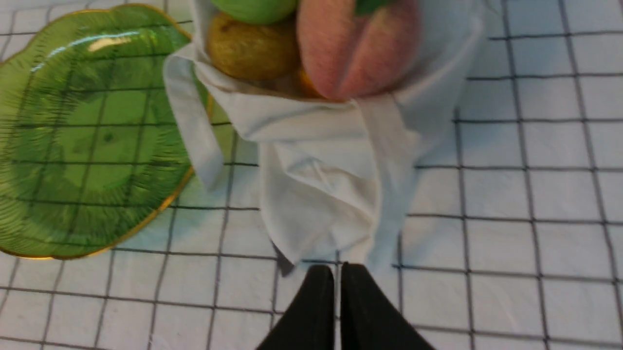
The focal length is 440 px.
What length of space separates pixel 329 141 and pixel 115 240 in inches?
7.64

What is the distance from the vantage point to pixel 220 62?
1.009ft

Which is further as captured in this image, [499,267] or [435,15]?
[499,267]

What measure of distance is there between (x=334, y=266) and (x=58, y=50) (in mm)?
357

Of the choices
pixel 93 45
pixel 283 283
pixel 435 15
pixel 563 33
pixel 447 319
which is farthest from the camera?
pixel 93 45

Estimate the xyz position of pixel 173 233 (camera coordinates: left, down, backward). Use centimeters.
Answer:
(12.6, 4.3, -37.7)

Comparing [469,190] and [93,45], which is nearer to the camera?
[469,190]

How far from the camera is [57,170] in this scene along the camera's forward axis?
16.57 inches

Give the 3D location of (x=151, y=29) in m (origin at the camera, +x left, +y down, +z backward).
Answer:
(0.162, -0.147, -0.423)

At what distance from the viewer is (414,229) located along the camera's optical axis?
0.34 meters

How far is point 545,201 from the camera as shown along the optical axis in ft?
1.09

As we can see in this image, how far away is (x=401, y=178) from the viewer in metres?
0.28

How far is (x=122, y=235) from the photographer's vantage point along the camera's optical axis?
0.36 meters

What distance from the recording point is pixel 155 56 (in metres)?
0.44

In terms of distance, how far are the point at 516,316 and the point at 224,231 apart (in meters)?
0.23

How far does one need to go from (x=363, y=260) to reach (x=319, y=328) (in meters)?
0.22

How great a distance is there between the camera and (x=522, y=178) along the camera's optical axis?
1.123 ft

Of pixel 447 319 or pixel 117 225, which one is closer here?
pixel 447 319

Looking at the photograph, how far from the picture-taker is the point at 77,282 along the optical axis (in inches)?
14.88

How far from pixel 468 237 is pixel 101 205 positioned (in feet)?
1.03

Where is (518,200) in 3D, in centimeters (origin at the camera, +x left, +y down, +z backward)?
(-15.0, 1.3, -33.8)

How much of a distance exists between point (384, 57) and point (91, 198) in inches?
11.72

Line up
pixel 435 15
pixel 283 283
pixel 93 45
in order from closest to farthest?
1. pixel 435 15
2. pixel 283 283
3. pixel 93 45
